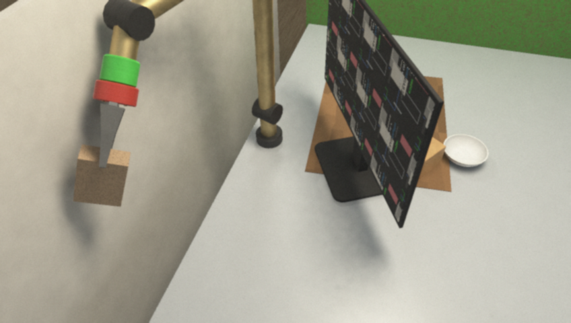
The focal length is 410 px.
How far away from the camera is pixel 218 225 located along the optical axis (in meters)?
1.022

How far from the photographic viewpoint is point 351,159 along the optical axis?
1144mm

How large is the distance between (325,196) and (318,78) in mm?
513

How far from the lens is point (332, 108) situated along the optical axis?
4.299ft

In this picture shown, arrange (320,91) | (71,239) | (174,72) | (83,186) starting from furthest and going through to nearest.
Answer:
(320,91)
(174,72)
(71,239)
(83,186)

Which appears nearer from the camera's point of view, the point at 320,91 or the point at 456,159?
the point at 456,159

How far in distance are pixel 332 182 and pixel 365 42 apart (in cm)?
37.8

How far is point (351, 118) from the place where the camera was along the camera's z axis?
105.4cm

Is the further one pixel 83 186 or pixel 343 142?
pixel 343 142

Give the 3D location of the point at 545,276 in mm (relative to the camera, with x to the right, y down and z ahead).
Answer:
(572, 252, 910)

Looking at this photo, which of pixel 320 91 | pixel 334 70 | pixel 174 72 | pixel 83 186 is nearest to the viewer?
pixel 83 186

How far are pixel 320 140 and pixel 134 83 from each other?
2.020ft

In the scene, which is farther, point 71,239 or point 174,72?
point 174,72

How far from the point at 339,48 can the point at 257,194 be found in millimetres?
429

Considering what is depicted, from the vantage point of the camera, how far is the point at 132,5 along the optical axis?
69.5 centimetres

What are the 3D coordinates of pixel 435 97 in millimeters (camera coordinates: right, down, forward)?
(230, -97, 634)

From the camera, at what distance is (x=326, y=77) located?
1219 millimetres

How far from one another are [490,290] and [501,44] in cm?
99.0

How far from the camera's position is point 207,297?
2.941ft

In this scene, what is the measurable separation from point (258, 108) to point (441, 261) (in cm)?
59.3

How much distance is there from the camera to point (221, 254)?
96.7 centimetres

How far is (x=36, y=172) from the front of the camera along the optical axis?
2.212 ft

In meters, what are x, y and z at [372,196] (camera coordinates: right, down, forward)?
(0.222, 0.089, 1.061)
